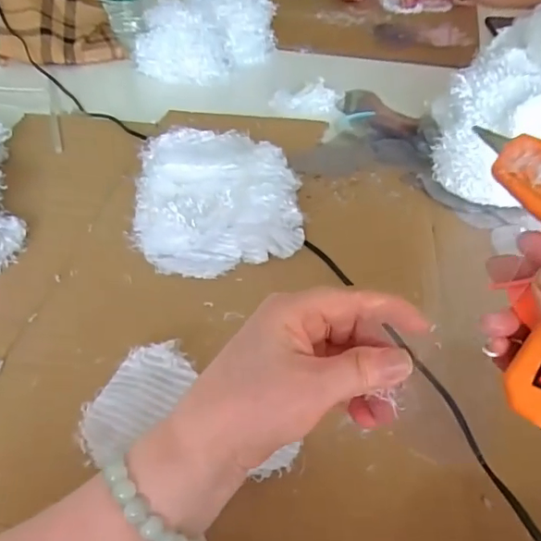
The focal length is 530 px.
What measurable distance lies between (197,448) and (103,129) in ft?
1.888

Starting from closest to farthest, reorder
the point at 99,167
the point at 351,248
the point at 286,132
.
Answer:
the point at 351,248 < the point at 99,167 < the point at 286,132

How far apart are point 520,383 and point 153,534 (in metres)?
0.179

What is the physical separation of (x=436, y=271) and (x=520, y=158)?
25.4 centimetres

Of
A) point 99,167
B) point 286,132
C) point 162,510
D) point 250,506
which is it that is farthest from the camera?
point 286,132

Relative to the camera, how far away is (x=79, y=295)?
0.477m

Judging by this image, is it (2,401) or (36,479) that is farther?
(2,401)

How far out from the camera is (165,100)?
0.973m

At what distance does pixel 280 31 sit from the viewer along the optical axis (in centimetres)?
104.7

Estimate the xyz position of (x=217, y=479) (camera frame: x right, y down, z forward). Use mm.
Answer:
(-24, 96, 246)

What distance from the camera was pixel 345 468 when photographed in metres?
0.355

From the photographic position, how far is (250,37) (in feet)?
2.934

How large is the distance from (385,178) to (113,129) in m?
0.370

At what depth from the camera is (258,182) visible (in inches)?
20.51

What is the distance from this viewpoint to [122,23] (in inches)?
39.04

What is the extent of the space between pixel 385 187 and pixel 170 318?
0.973ft

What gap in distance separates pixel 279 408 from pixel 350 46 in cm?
92.6

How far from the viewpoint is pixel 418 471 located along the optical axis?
1.163 ft

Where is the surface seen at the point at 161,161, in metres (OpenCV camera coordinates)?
(-0.111, -0.111, 0.536)

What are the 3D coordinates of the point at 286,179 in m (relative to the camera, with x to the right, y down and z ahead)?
(0.016, -0.094, 0.544)

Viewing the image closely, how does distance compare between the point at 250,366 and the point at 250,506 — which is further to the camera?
the point at 250,506

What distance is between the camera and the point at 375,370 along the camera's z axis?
0.846 feet

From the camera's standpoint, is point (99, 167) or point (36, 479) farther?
point (99, 167)
